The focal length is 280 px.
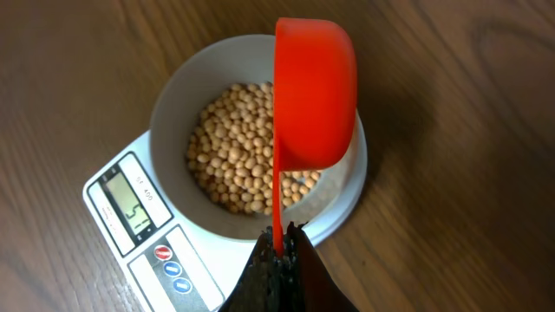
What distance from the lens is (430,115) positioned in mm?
231

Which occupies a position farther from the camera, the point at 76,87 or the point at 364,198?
the point at 76,87

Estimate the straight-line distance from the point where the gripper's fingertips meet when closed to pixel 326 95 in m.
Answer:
0.057

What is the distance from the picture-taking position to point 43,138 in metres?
0.266

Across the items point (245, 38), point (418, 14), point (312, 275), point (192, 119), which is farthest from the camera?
point (418, 14)

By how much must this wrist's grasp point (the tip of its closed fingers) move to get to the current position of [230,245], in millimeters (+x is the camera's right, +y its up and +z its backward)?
(-33, -32, -111)

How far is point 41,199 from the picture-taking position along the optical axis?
0.254 m

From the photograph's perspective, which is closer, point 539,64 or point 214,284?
point 214,284

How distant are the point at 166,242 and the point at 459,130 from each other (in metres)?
0.249

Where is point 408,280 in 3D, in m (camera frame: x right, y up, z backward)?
(0.101, -0.095, -0.210)

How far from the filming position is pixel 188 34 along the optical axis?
0.270 metres

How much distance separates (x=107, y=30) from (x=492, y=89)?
36.0 cm

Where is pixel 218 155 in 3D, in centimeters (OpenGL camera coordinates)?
(-3.7, -0.1, -18.7)

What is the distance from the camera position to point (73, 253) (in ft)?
0.793

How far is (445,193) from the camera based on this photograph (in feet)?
0.718

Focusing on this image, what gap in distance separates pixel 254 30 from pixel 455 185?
8.59 inches

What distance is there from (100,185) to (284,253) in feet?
0.695

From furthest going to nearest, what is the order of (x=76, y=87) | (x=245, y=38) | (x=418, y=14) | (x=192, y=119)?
(x=76, y=87)
(x=418, y=14)
(x=192, y=119)
(x=245, y=38)

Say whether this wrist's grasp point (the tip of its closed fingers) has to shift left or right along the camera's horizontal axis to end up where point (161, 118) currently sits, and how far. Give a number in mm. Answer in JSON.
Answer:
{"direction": "left", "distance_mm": 68}

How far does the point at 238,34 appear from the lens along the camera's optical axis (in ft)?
0.866

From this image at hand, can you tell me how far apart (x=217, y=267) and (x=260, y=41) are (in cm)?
15.9

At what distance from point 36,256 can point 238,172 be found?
8.27 inches

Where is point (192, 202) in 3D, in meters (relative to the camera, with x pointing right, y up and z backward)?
(-0.049, -0.029, -0.168)

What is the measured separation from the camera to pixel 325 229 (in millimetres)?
188

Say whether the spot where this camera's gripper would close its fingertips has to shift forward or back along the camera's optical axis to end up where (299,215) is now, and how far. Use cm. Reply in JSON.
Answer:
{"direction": "forward", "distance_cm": 7.0}

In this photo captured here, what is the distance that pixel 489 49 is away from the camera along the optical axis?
9.31 inches
